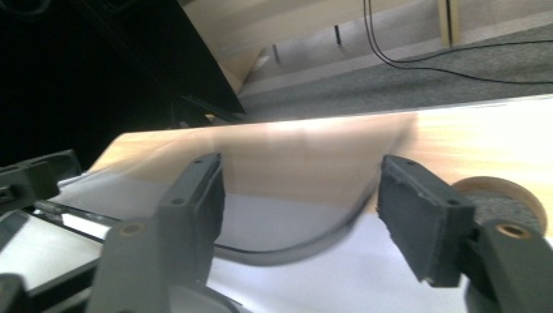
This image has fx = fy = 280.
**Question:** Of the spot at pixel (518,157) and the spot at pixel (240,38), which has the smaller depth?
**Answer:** the spot at pixel (518,157)

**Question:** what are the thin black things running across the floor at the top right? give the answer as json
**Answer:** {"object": "cables"}

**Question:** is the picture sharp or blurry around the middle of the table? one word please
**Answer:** blurry

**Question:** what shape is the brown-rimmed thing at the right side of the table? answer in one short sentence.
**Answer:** it's round.

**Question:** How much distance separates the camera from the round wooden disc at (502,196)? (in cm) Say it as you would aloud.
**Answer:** seventeen centimetres

